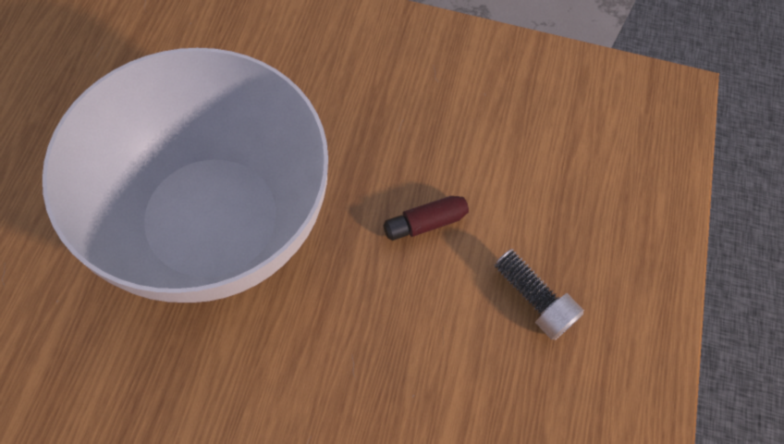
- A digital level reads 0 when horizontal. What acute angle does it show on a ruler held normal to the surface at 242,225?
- 90°
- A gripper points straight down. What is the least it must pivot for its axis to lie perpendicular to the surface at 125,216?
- 49°
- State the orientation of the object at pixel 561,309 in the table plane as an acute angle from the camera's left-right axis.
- 50°
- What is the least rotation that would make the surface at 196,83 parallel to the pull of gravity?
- 16°
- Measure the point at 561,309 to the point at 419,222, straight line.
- 9.6 centimeters
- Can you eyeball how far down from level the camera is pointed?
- 65°
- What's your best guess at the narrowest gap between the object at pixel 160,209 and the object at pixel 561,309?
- 10.9 centimeters
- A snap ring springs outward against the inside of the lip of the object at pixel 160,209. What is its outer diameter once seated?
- 13.9 centimeters
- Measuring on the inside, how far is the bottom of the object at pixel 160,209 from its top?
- 6.7 centimeters
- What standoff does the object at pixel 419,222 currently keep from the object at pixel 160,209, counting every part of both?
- 4.8 centimeters
